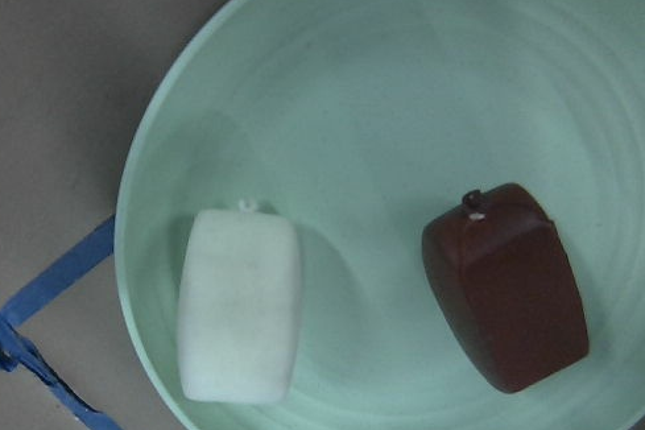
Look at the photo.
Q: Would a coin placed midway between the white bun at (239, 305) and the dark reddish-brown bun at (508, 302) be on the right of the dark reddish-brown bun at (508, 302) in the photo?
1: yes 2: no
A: 2
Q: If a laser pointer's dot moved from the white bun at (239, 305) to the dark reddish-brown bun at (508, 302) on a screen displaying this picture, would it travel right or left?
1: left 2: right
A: 2
